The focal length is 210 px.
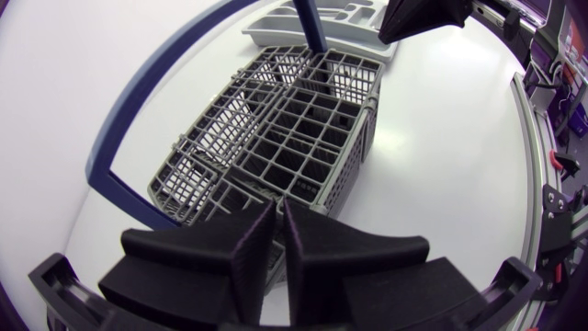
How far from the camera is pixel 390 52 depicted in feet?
1.022

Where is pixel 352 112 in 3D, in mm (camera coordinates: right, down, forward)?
(55, -31, 162)

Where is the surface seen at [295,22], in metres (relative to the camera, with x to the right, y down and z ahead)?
(0.024, -0.310, 0.438)

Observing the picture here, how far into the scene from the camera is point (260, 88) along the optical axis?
206 mm

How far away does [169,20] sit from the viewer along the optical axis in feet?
1.549

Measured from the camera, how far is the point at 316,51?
0.663 ft

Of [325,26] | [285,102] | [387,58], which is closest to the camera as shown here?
[285,102]

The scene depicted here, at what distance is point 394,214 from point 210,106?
237 mm

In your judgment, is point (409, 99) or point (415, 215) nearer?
point (415, 215)

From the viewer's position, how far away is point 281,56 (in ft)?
0.738

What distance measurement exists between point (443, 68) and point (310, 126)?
350 mm

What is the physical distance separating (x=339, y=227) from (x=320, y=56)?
18.9cm

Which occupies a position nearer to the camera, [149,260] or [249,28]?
[149,260]

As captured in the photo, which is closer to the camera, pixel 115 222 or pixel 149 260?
pixel 149 260

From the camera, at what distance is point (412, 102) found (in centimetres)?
28.3

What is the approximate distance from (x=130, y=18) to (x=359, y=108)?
62.2cm

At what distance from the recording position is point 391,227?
0.665 feet

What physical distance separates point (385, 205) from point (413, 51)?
34.4cm

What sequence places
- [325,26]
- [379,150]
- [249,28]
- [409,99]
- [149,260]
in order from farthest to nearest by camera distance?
[249,28] > [325,26] > [409,99] > [379,150] > [149,260]

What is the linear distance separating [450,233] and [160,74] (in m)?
0.300

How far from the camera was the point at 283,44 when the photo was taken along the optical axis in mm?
431

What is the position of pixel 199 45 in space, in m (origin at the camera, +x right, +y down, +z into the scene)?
(-0.290, -0.354, 0.600)

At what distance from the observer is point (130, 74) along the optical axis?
44.0 cm
